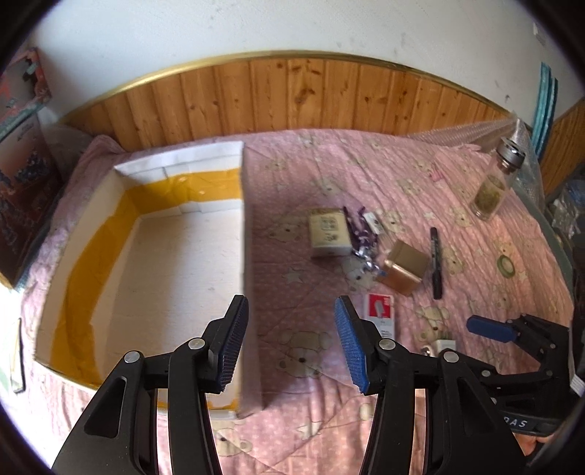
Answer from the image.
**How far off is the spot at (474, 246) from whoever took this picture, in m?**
0.313 metres.

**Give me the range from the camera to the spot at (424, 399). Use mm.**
176 millimetres.

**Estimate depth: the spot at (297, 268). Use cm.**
29.6 centimetres.

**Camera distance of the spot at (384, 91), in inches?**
18.7 inches.

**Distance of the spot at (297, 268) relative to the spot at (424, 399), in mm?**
237 millimetres.

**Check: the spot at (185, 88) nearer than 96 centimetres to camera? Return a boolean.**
True

